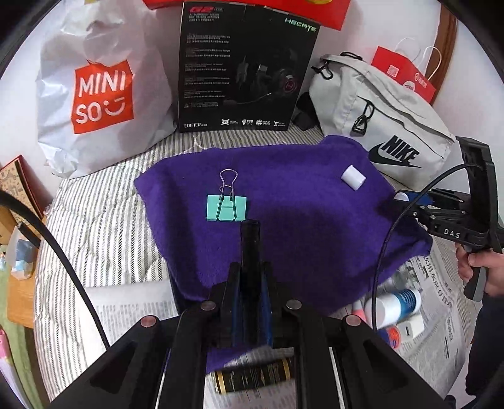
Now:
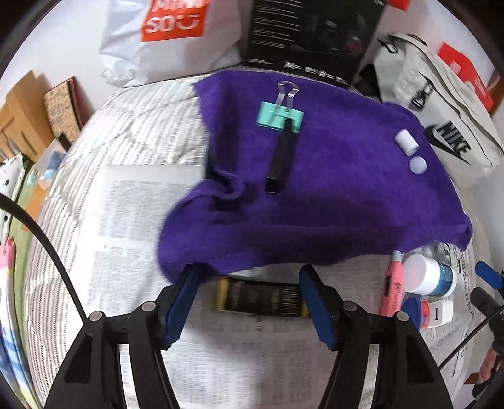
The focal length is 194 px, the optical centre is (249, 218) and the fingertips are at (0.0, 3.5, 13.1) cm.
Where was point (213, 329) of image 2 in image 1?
[224, 405]
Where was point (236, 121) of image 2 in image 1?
[187, 225]
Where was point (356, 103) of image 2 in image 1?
[296, 153]
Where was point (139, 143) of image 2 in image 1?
[103, 258]
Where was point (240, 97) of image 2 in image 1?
[185, 191]
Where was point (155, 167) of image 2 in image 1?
[127, 287]
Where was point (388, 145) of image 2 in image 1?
[335, 188]
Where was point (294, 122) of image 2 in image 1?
[240, 208]
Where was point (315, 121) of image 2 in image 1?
[258, 190]
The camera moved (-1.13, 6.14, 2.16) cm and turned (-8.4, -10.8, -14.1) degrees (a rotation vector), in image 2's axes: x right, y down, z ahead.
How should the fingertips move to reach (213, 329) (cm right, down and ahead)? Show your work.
Match in image 1: (224, 405)
Lens distortion: too large to triangulate
Depth ≈ 11.0 cm
Right of the camera ≈ -2.3 cm
Down from the camera ≈ 7.2 cm
From the fingertips = (right, down, depth) - fingertips = (-2.3, 7.2, 11.0) - (0.0, 3.5, 13.1) = (-2.3, 3.7, -2.1) cm
Would the fingertips close on that exact spot? no
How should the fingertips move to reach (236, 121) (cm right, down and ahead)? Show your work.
Match in image 1: (187, 225)
Lens distortion: too large to triangulate
Depth ≈ 17.8 cm
Right of the camera ≈ -1.3 cm
Down from the camera ≈ -9.8 cm
From the fingertips = (right, down, depth) - fingertips = (-1.3, -9.8, 17.8) - (0.0, 3.5, 13.1) = (-1.3, -13.3, 4.7) cm
Would the fingertips close on that exact spot? no
